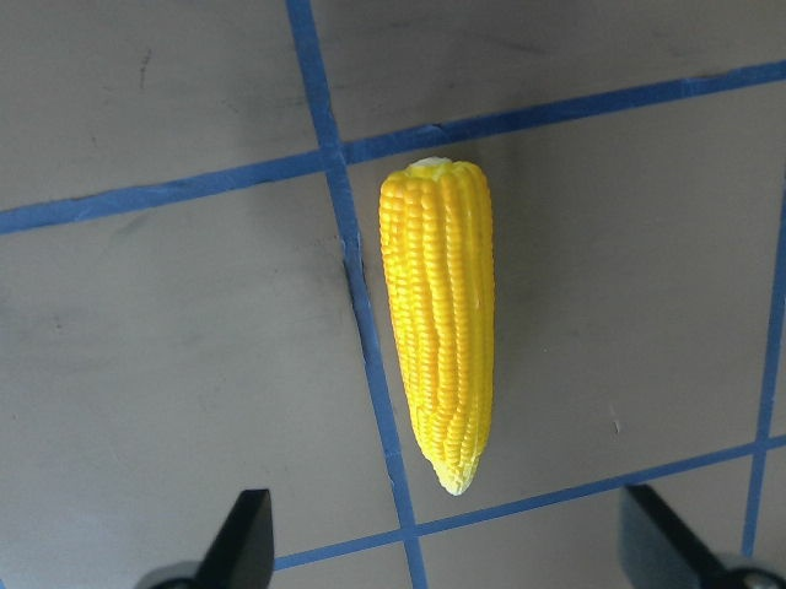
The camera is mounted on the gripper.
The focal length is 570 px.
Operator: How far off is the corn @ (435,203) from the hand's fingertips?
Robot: approximately 0.121 m
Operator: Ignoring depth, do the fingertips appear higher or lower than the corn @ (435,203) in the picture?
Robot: lower
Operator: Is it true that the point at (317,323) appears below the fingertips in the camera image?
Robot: no
